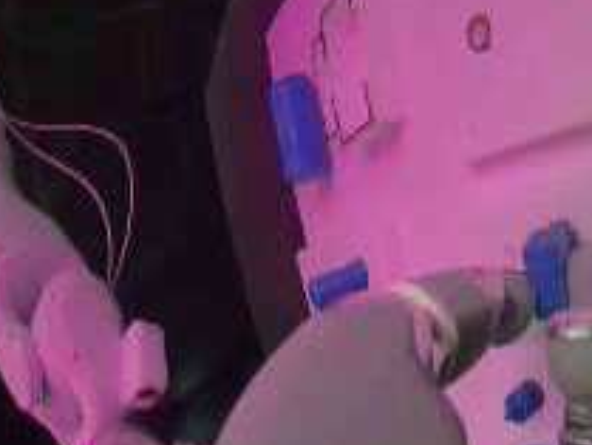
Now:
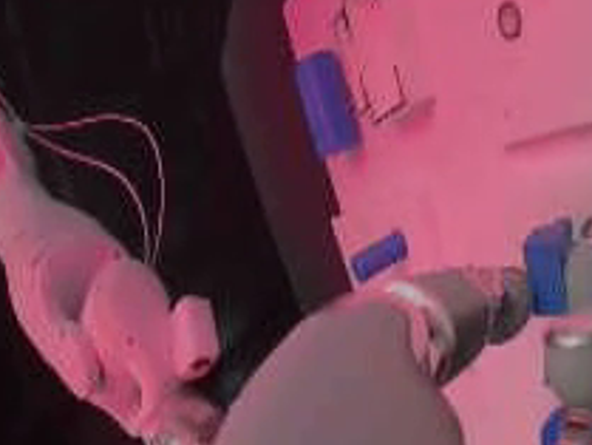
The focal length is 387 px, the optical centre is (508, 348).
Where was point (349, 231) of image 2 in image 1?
[313, 262]
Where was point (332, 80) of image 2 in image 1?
[306, 104]
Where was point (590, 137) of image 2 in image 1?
[558, 148]
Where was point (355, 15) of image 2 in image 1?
[332, 37]
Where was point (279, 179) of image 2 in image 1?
[249, 212]
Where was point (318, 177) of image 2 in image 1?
[286, 206]
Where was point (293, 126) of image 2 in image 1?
[266, 155]
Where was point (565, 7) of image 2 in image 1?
[535, 15]
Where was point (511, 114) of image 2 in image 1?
[478, 129]
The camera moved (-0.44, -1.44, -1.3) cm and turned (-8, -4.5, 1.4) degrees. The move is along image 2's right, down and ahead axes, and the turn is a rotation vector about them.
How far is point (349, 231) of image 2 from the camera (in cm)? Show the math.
Same point in image 1: (313, 262)
Lens distortion: too large to triangulate
Depth by eye ~ 31.2 cm
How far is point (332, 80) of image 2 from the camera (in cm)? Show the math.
Same point in image 1: (306, 104)
Lens distortion: too large to triangulate
Depth by eye ~ 22.5 cm
